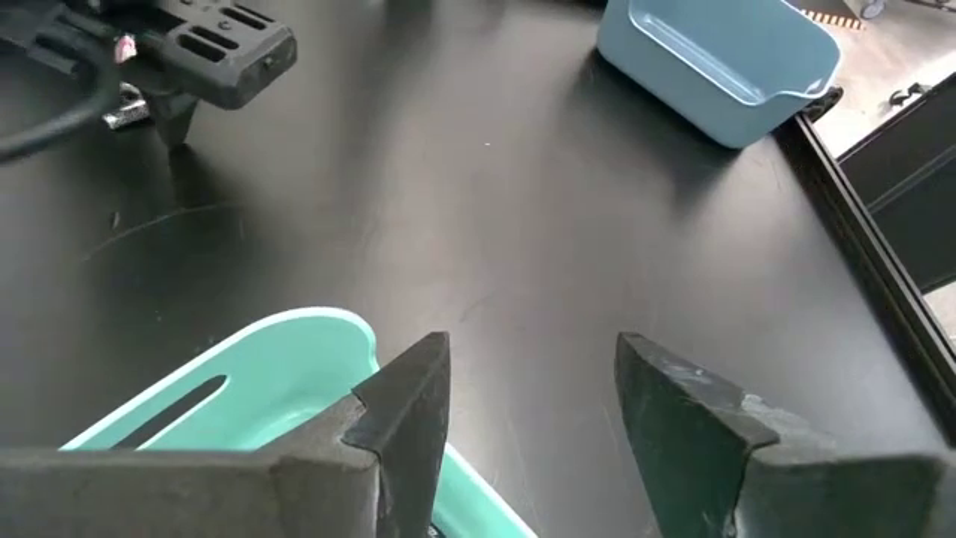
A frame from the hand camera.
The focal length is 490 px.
> Which way, up or down in the wrist camera picture, should the jaws move so they point straight at the teal bin near 293,360?
down
> How big is the sideways gap from the hand to the teal bin near 293,360, and which way in centimetres?
9.1 centimetres to the left
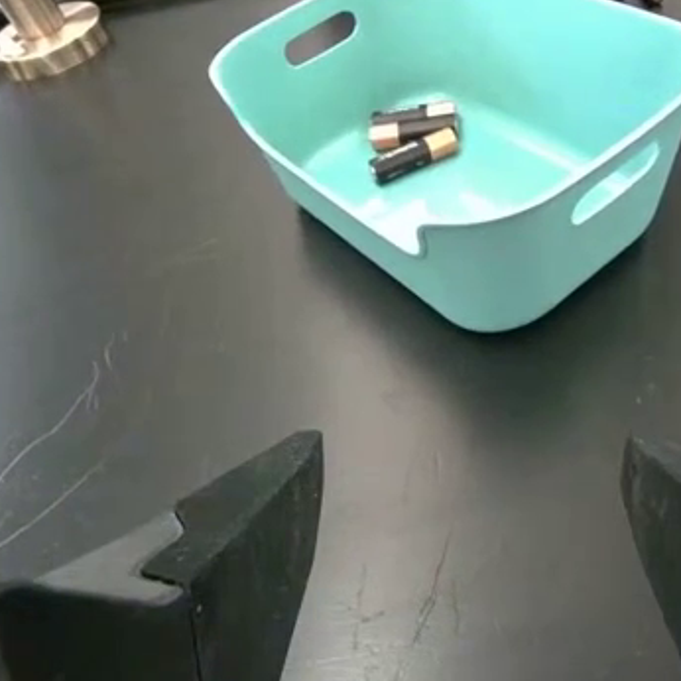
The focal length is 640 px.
> Which way, up or down in the wrist camera picture, should the jaws move so they point straight at the battery near 422,152?
up
> How big is the sideways gap from the hand to the teal bin near 571,73, and which way in centimetres?
7.4 centimetres to the right
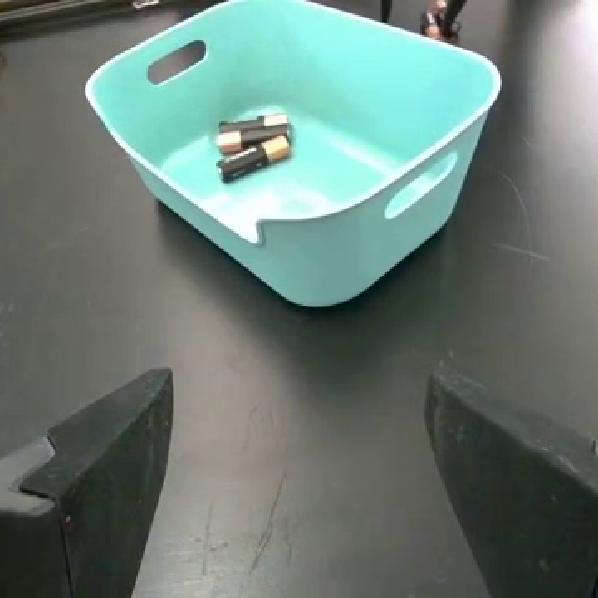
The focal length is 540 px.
> Which way, up or down in the wrist camera picture, should the jaws move so they point straight at the battery near 268,151?
up
> How big is the sideways gap from the hand to the teal bin near 382,92, and which way in centimetres?
7.6 centimetres to the right
